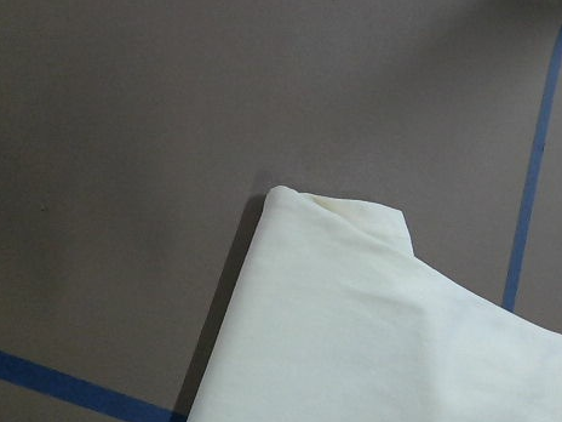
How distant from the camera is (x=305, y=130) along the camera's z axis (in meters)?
0.303

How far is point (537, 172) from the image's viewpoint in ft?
1.249

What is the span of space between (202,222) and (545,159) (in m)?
0.250

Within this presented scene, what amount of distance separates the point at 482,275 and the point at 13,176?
0.263 m

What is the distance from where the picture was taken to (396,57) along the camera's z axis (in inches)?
13.47

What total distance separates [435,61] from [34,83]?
0.775 feet

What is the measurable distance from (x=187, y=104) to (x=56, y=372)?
0.441 feet

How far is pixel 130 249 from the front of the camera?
247mm

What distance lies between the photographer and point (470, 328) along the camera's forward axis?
330mm

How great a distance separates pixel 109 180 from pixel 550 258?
283 millimetres

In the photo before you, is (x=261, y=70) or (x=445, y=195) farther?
(x=445, y=195)

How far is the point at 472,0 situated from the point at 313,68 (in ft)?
0.473

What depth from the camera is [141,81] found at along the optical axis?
0.264 meters

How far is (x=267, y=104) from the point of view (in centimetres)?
29.5

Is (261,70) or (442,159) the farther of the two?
(442,159)

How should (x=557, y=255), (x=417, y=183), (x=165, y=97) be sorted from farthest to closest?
(x=557, y=255) → (x=417, y=183) → (x=165, y=97)

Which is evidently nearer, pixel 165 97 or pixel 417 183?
pixel 165 97

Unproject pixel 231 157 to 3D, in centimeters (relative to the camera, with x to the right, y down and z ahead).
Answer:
(-2.4, -2.7, 27.9)

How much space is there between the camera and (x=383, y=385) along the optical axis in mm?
296

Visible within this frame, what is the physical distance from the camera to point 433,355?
0.314 metres

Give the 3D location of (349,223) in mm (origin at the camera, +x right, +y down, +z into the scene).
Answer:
(37, 7, 305)

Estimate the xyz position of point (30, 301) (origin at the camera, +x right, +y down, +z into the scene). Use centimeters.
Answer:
(-10.2, 3.7, 22.6)

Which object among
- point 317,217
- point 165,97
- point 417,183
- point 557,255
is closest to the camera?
point 165,97
